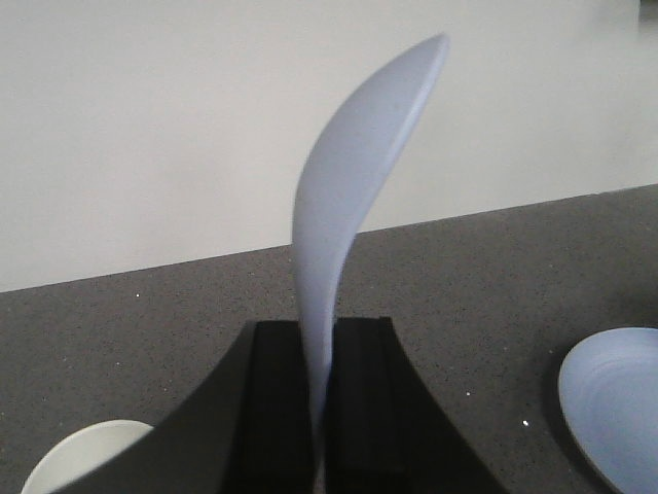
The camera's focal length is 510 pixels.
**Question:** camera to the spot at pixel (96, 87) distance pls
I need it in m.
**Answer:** Around 0.541m.

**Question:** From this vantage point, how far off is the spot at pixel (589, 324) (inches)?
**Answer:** Around 22.7in.

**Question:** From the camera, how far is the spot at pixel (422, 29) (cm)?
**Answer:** Around 60.1cm.

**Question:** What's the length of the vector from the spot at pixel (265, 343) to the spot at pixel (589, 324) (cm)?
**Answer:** Around 57.5cm.

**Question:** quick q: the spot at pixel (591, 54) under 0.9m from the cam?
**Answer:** Yes.

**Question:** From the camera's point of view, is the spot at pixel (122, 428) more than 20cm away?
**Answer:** Yes.

